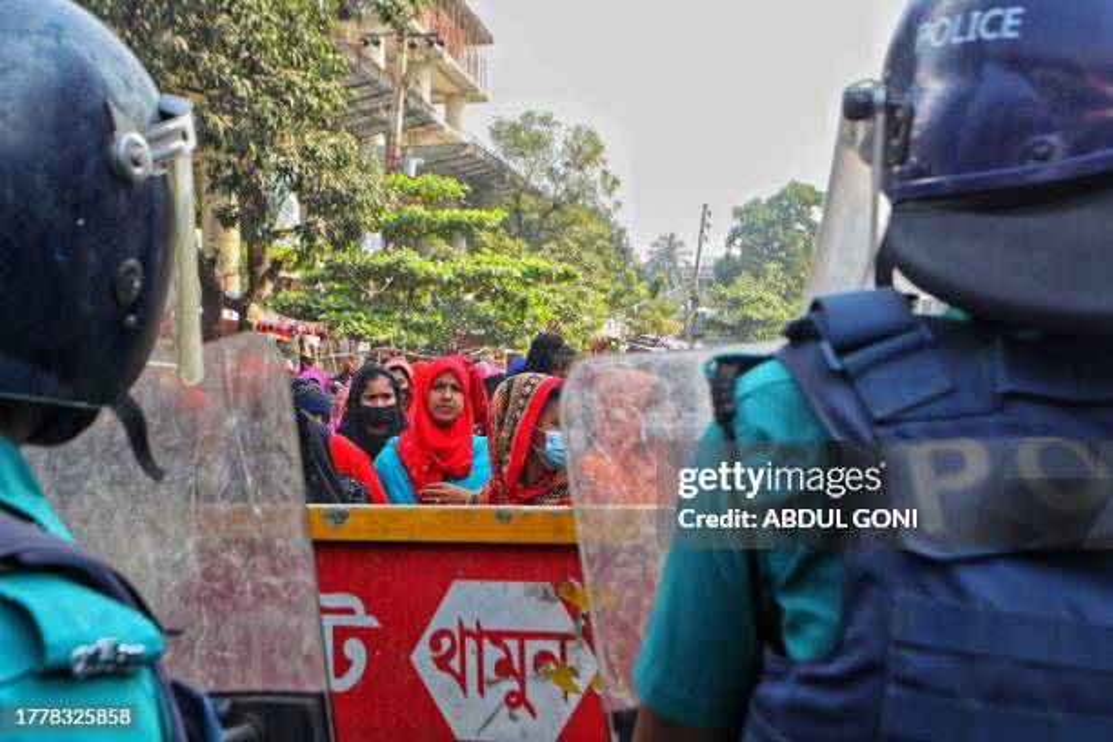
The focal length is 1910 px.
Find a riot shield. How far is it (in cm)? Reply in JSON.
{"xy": [206, 521], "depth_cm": 325.4}
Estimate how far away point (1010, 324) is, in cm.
290.7
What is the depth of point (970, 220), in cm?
295.5
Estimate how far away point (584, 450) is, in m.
3.36
